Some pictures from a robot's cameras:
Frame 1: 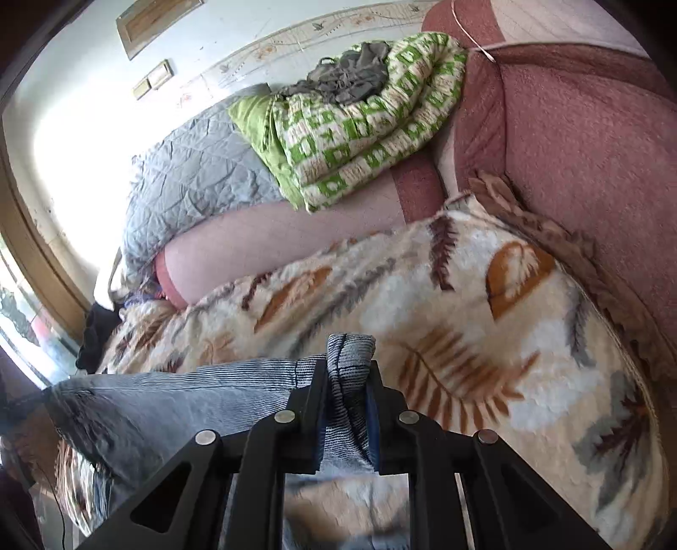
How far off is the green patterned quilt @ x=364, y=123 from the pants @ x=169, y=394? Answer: Around 0.432 m.
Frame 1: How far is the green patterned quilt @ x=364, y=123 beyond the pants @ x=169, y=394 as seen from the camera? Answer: Around 0.202 m.
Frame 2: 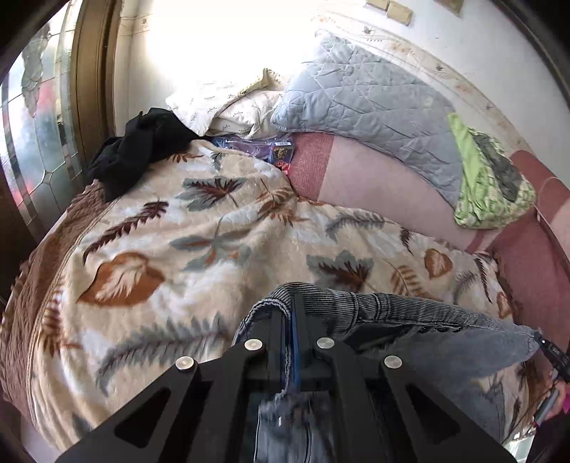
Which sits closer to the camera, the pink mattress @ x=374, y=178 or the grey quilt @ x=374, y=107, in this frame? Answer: The grey quilt.
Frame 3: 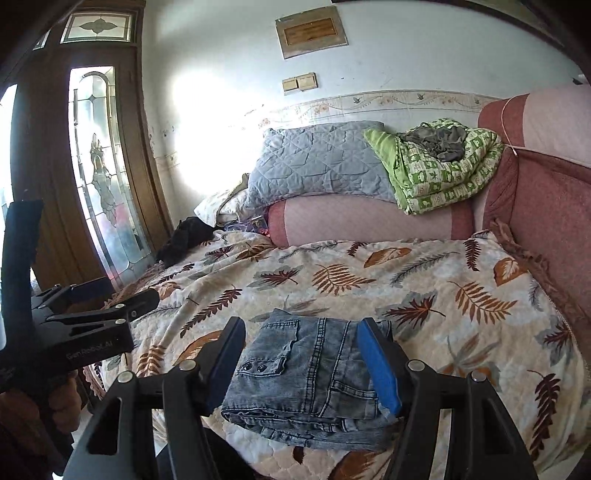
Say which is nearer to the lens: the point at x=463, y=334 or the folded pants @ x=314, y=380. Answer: The folded pants @ x=314, y=380.
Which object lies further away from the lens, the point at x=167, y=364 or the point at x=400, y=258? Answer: The point at x=400, y=258.
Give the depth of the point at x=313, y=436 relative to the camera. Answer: Around 0.223 m.
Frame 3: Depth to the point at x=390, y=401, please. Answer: Around 0.071 m.
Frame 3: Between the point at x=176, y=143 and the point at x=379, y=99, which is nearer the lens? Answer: The point at x=379, y=99.
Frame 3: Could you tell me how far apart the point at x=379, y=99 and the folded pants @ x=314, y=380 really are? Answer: Around 1.065 m.
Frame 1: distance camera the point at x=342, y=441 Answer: Around 0.106 m.
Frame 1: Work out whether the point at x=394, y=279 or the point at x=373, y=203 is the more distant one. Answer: The point at x=373, y=203.
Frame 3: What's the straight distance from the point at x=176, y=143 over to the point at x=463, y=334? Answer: Around 1.672 m.
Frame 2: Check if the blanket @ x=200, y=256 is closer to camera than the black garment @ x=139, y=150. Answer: Yes.
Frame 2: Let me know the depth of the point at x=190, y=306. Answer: Around 0.271 m.
